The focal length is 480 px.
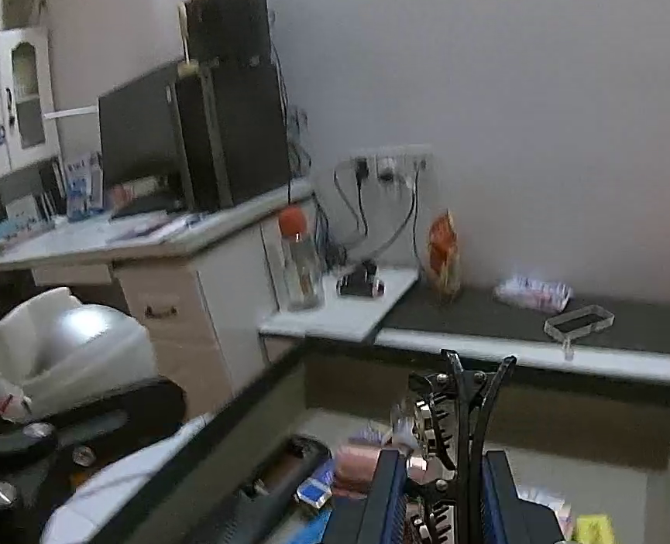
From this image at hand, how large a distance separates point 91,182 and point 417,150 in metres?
1.455

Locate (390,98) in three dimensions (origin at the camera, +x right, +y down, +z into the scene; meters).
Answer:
(0.128, -0.458, 1.196)

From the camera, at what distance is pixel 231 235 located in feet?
3.596

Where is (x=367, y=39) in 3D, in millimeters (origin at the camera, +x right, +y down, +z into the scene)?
(56, -619, 1166)

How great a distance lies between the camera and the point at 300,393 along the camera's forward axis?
0.355 m

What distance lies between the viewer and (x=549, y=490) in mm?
235

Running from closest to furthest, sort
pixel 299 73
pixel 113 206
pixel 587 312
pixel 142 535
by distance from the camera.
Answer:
1. pixel 142 535
2. pixel 587 312
3. pixel 299 73
4. pixel 113 206

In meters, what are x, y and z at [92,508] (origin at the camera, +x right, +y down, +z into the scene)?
(-0.191, 0.161, 0.292)

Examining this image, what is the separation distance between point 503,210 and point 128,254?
36.43 inches

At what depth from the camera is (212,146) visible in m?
1.112

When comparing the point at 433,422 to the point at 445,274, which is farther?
the point at 445,274

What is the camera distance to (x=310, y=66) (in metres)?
1.270

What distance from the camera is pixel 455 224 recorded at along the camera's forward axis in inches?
48.59

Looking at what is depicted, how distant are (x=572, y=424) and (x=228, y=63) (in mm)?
1119

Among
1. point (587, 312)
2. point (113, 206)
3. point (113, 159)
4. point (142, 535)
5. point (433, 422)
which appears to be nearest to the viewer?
point (433, 422)

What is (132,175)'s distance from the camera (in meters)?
1.530

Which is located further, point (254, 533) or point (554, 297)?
point (554, 297)

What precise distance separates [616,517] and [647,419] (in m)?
0.066

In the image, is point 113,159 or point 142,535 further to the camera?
point 113,159

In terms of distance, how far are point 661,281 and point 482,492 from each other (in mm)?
1196

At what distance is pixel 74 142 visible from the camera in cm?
195.3

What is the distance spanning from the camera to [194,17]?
1059 mm

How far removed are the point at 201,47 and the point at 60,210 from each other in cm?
143.5
